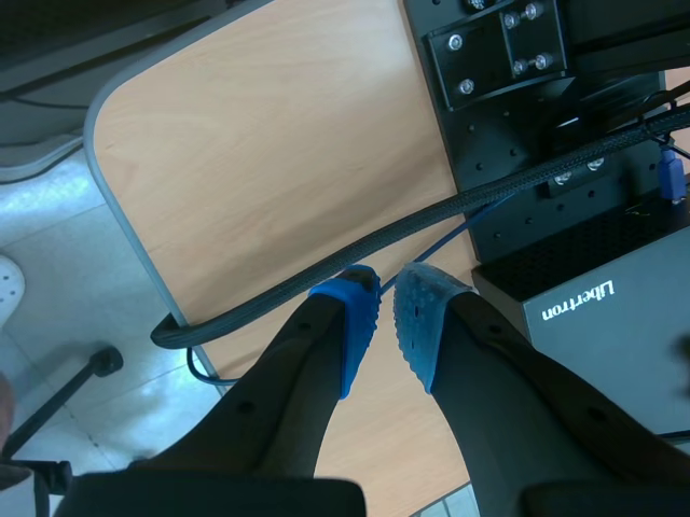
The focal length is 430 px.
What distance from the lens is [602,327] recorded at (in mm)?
325

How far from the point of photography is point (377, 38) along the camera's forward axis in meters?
0.302

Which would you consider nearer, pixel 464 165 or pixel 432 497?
pixel 464 165

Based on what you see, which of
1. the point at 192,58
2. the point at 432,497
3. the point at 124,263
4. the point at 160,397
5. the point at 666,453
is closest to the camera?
the point at 666,453

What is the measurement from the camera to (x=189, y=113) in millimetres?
290

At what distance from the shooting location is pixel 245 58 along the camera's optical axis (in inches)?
11.29

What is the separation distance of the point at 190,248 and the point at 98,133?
0.320 feet

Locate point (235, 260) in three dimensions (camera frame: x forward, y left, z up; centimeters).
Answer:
(32.7, 8.7, 0.5)

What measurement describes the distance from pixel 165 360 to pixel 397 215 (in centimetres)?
90.1

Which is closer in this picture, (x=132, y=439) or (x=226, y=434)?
(x=226, y=434)

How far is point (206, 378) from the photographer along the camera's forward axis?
351mm

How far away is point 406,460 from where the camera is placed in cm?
42.5

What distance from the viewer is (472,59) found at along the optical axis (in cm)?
30.4

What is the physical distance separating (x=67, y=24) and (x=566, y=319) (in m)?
0.515

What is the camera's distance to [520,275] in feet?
1.113

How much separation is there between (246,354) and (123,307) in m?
0.773

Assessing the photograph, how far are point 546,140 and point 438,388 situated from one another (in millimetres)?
301

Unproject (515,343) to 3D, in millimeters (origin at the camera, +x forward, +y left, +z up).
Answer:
(84, -33, -15)

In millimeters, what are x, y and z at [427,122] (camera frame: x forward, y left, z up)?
(328, -61, 112)

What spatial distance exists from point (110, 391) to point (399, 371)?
936 millimetres

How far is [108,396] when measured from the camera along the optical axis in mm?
1045

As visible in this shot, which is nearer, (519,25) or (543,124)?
(519,25)

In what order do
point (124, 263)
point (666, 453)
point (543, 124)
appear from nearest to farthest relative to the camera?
point (666, 453) < point (543, 124) < point (124, 263)
